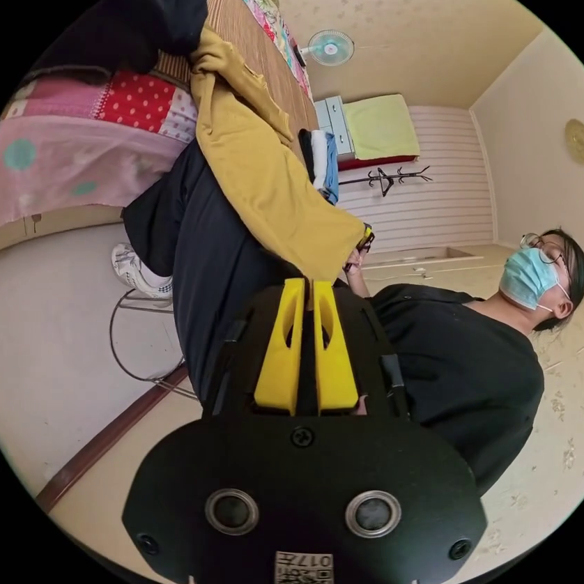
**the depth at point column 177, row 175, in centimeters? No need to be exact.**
30 centimeters.

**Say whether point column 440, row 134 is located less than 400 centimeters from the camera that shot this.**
Yes.

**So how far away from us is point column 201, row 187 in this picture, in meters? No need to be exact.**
Looks like 0.27 meters.

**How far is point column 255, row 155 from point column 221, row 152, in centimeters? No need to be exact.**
Just about 6 centimeters.

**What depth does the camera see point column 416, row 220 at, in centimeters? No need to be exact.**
It's 256 centimeters away.

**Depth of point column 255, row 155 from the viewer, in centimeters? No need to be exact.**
I'd estimate 27 centimeters.

